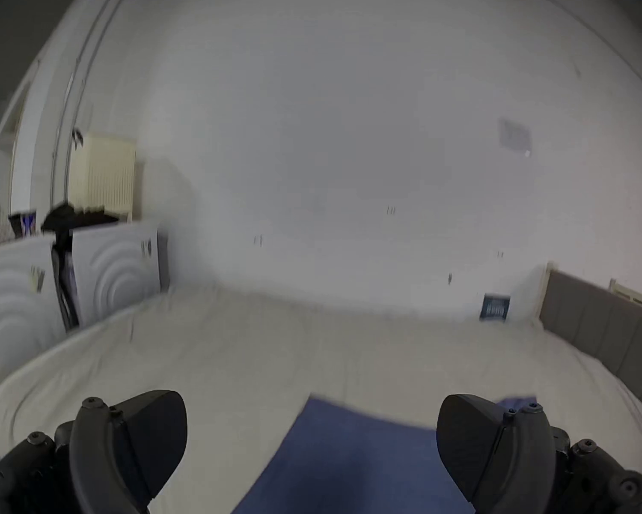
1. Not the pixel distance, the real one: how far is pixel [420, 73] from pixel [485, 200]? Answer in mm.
approx. 730 mm
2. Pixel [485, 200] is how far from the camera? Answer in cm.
approx. 102.9 cm
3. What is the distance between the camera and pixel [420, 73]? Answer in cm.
approx. 96.7 cm
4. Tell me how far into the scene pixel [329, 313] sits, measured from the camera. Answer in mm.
approx. 1022 mm
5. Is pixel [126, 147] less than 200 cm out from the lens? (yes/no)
yes
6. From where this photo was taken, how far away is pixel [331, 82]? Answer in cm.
approx. 104.6 cm
